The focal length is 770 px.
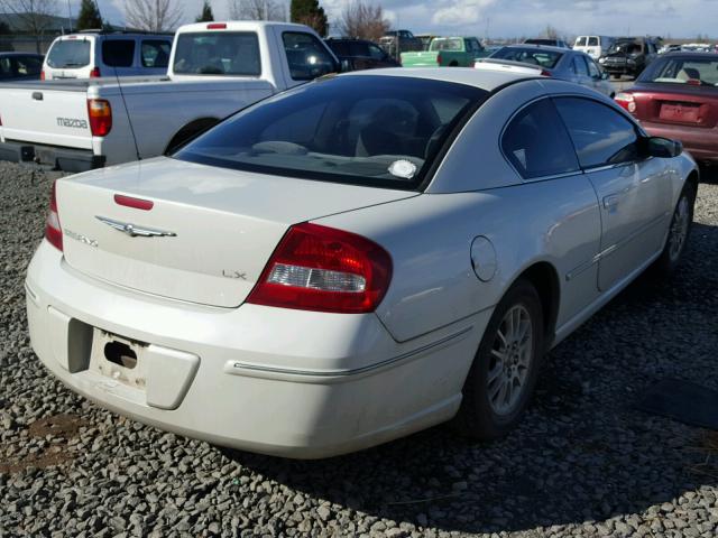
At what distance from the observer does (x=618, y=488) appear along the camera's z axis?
2.93 metres

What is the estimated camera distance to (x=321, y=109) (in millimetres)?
3568

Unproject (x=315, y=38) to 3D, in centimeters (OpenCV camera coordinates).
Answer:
(-50, -265, 879)

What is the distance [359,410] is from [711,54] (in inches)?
371

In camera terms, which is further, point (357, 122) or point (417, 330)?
point (357, 122)

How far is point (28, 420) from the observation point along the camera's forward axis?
10.9 feet

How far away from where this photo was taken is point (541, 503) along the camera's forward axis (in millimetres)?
2812

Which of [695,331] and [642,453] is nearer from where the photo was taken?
[642,453]

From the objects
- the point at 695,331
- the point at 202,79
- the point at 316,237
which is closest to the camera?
the point at 316,237

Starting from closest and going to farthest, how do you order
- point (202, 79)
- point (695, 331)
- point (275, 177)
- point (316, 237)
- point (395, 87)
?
point (316, 237)
point (275, 177)
point (395, 87)
point (695, 331)
point (202, 79)

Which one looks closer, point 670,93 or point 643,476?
point 643,476

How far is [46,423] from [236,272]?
1445mm

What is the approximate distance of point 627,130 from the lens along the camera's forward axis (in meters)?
4.56

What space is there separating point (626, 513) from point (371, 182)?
1531 millimetres

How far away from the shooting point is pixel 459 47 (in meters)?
26.8

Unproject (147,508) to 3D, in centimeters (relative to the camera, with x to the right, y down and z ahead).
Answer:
(-76, 86, 274)

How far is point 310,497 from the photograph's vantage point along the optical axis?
2.83m

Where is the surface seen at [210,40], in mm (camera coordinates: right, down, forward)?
(-1678, -2578, 8641)

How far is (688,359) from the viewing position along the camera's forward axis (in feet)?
13.6

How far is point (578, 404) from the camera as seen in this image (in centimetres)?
359

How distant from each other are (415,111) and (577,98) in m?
1.19

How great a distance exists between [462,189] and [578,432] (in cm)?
122

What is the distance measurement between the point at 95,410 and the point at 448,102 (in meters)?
2.07
